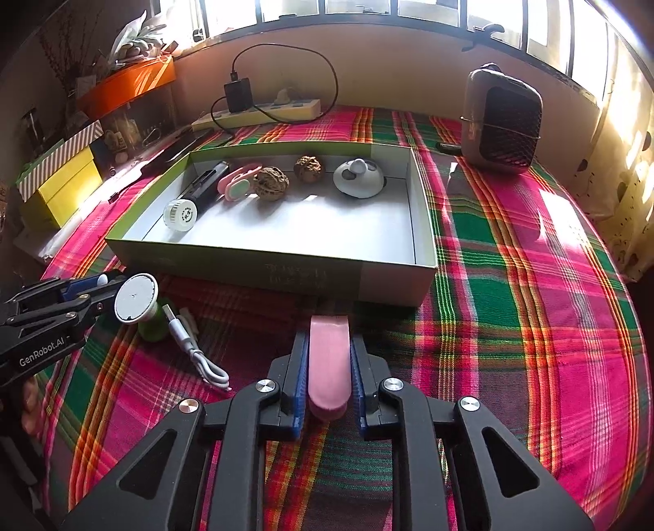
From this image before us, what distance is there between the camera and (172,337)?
134 mm

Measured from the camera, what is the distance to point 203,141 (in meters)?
0.36

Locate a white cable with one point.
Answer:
(196, 351)

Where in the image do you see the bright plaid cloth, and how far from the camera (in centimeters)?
[531, 286], 14.3 centimeters

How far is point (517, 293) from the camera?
0.462 feet

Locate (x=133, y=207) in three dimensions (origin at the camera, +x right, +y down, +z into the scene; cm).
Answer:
(-17.4, -6.1, 17.4)

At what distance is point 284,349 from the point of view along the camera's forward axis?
5.09 inches

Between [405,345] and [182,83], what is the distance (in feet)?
2.38

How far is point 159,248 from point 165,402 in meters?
0.10

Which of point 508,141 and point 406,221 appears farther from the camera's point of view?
point 508,141

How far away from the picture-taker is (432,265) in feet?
0.38

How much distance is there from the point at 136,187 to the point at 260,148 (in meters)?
0.22

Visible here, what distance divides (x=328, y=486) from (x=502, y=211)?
26.4cm

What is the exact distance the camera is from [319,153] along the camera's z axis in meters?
0.22

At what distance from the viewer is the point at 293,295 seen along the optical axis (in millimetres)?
150

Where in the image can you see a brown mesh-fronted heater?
(505, 123)

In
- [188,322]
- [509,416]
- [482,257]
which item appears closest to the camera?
[509,416]

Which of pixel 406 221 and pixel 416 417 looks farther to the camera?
pixel 406 221

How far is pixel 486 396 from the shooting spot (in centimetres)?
10.2

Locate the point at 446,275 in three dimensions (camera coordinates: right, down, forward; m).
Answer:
(0.081, 0.001, 0.155)
